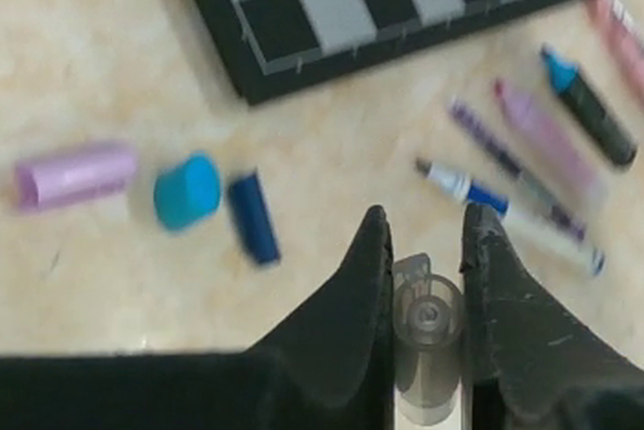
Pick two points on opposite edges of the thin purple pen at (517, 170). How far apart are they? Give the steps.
Physical size ≈ 11.5 cm
Endpoints: (452, 103), (583, 239)
Apparent size = √((583 − 452)² + (239 − 103)²) = 189 px
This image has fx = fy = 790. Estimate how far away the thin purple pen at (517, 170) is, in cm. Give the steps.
Depth = focal length × physical size / apparent size = 790 × 11.5 / 189 = 48.1 cm
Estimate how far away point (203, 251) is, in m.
0.331
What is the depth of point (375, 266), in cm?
11.2
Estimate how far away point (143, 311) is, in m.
0.308
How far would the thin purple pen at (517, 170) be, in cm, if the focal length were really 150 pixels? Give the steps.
Depth = focal length × physical size / apparent size = 150 × 11.5 / 189 = 9.1 cm
